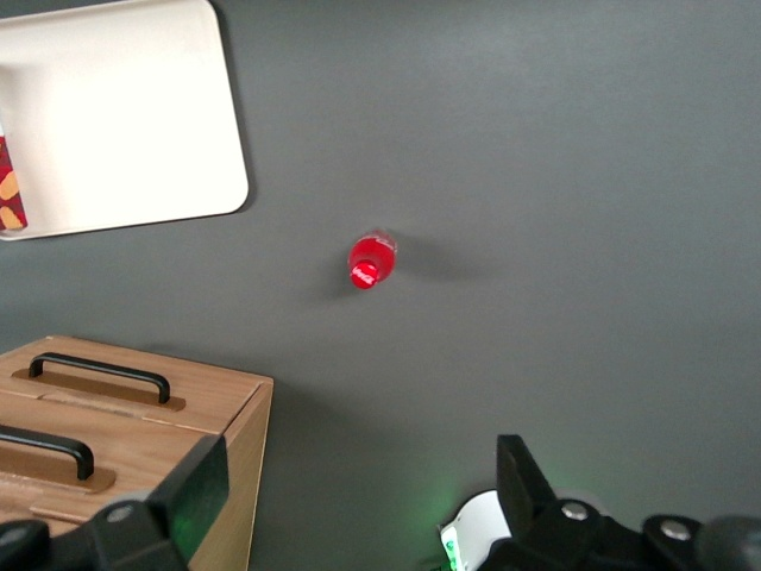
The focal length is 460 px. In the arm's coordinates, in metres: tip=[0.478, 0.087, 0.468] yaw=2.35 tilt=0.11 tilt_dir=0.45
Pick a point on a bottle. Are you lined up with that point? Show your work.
Bottle: pixel (373, 252)
Spot straight below the gripper: (388, 261)
Offset right in the picture: about -0.016 m
Offset up in the picture: about 0.011 m
Picture right, in the arm's axes = (cos(yaw), sin(yaw)) = (cos(2.35), sin(2.35)) = (-0.703, 0.711)
Picture up, in the arm's axes = (-sin(yaw), cos(yaw)) = (-0.711, -0.703)
Move = offset right * picture right + offset up * picture up = -0.016 * (-0.703, 0.711) + 0.011 * (-0.711, -0.703) = (0.003, -0.019) m
Goal = tip + move = (0.478, 0.087) + (0.003, -0.019) = (0.481, 0.068) m
Distance to move = sqrt(0.003^2 + (-0.019)^2) = 0.019 m
Lined up (within 0.02 m)? 0.019 < 0.02, so yes
